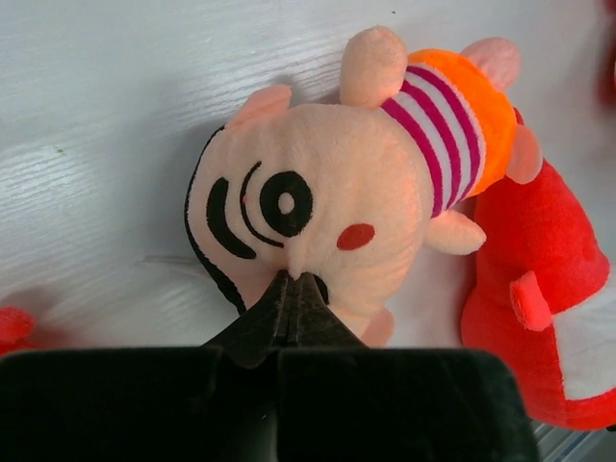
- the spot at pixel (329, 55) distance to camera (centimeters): 20.7
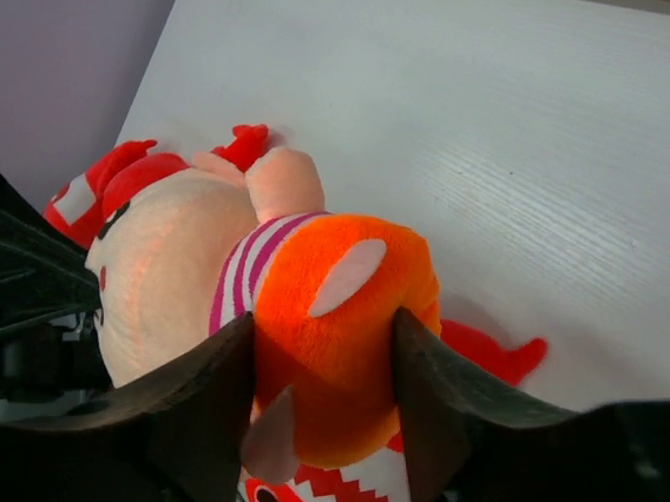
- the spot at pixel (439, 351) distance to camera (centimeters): 10.2
